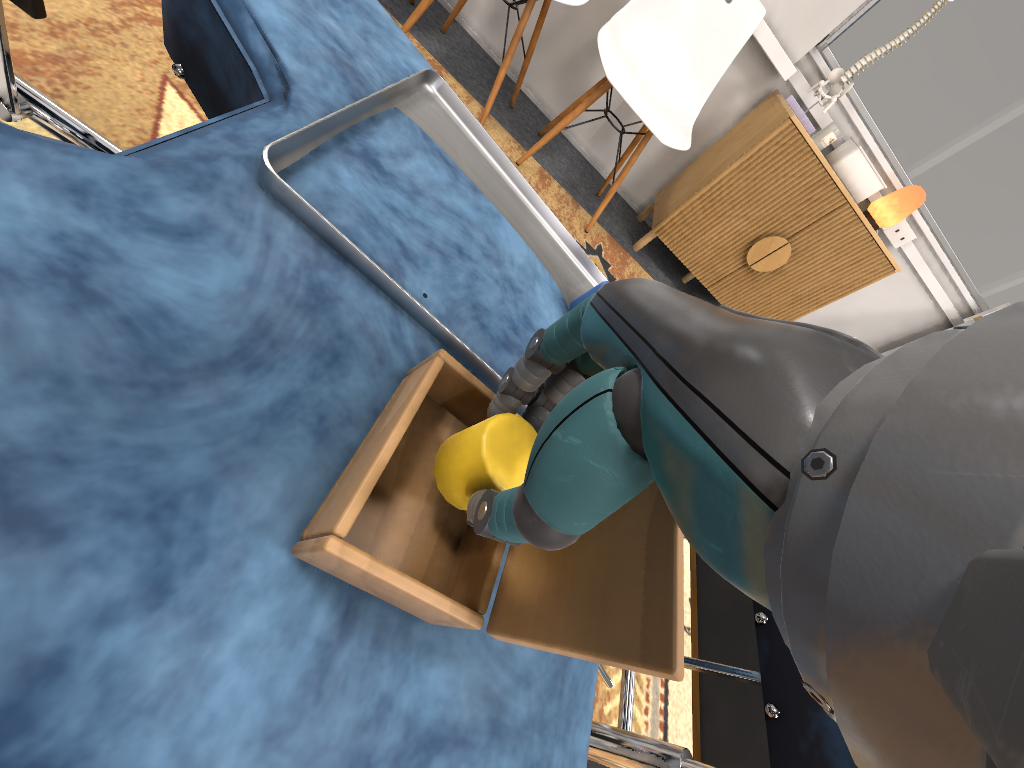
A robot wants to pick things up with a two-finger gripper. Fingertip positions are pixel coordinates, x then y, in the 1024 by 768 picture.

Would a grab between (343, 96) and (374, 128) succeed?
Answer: Yes

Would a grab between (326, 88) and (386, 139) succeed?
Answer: Yes

